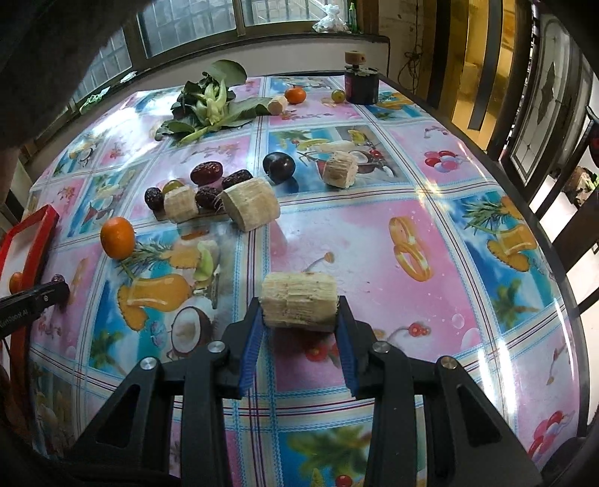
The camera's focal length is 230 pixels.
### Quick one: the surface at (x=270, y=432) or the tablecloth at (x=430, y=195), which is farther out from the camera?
The tablecloth at (x=430, y=195) is the farther one.

